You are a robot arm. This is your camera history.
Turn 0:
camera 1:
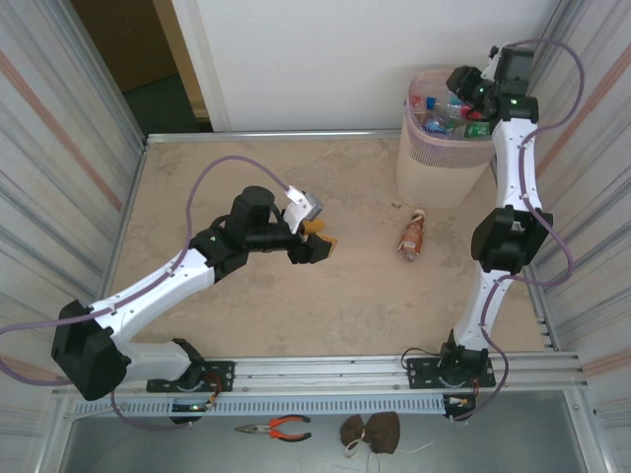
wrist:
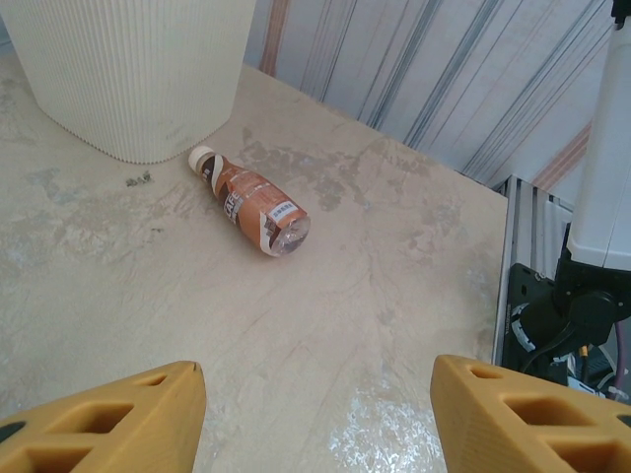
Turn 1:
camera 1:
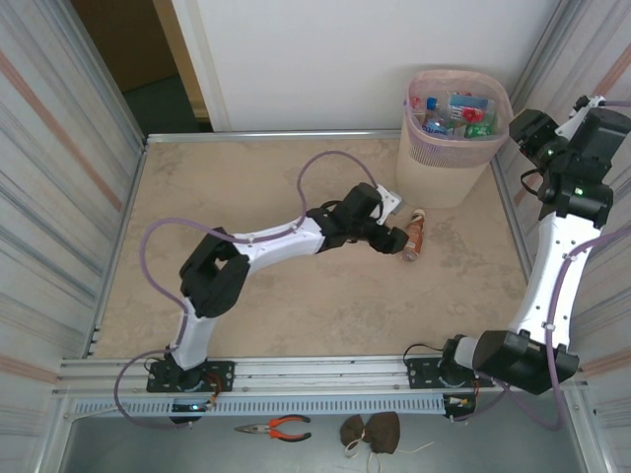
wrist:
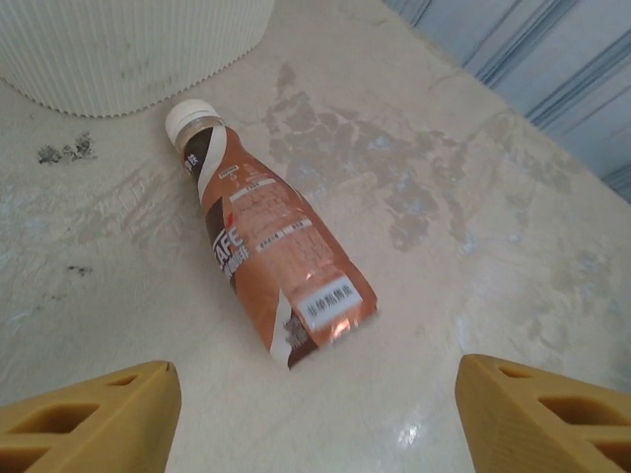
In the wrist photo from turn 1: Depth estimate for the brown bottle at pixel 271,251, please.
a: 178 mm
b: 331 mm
a: 178 mm
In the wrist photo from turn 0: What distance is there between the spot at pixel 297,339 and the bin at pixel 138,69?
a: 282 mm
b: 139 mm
a: 282 mm
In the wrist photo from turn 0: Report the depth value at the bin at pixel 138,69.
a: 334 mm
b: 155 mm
a: 334 mm
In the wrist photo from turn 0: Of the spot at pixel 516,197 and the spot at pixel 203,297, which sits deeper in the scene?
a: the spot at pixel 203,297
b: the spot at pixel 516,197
b: the spot at pixel 516,197
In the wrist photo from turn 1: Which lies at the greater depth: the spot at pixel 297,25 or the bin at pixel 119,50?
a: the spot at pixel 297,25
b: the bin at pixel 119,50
a: the spot at pixel 297,25
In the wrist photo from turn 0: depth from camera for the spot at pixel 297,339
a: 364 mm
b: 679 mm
a: 364 mm
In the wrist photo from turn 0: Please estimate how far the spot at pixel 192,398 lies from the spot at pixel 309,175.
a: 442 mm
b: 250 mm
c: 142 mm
a: 442 mm
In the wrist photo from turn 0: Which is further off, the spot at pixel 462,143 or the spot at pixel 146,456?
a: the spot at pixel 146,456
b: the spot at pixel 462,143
b: the spot at pixel 462,143
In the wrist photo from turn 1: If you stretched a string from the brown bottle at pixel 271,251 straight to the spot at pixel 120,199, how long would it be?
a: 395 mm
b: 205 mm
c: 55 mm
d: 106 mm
d: 106 mm
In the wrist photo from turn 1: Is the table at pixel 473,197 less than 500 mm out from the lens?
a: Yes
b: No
a: Yes
